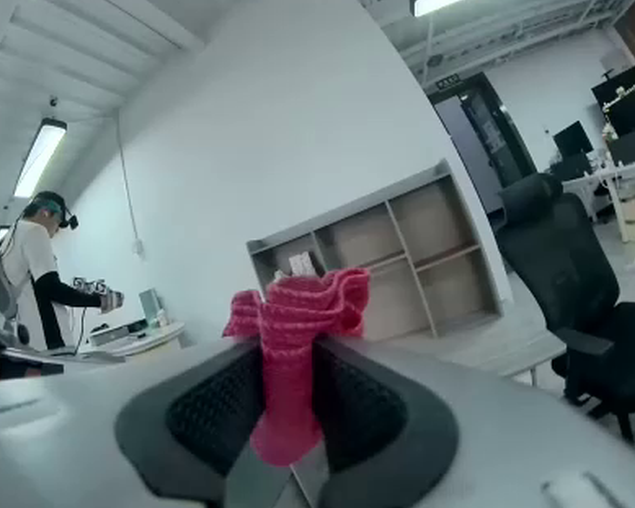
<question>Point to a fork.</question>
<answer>not found</answer>
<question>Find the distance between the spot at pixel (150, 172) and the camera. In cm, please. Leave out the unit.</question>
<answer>141.0</answer>
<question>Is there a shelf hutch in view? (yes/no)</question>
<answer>yes</answer>
